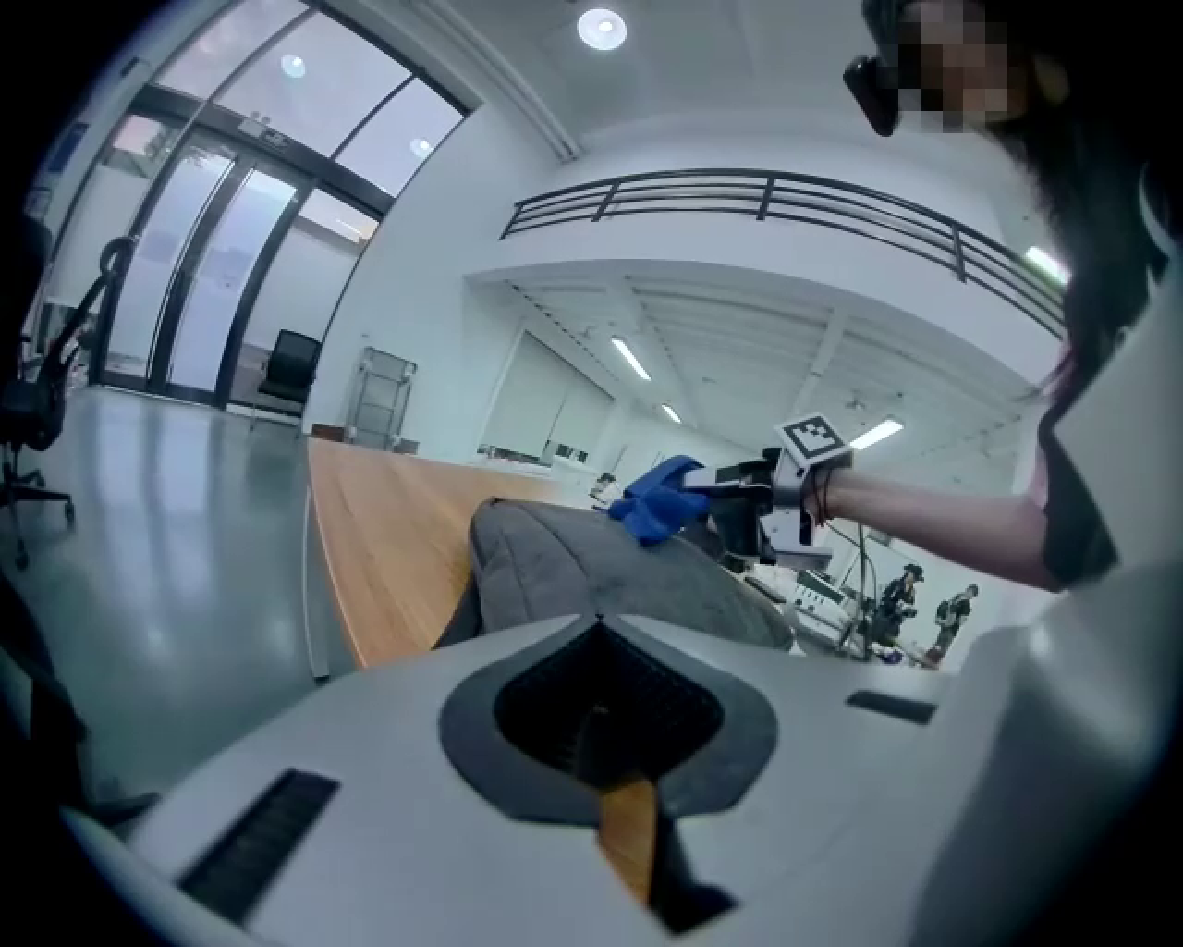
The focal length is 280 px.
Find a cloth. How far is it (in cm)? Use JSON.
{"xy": [655, 507], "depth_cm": 33.2}
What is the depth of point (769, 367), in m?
2.83
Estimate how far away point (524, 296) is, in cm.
374.4
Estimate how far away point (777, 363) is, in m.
2.67
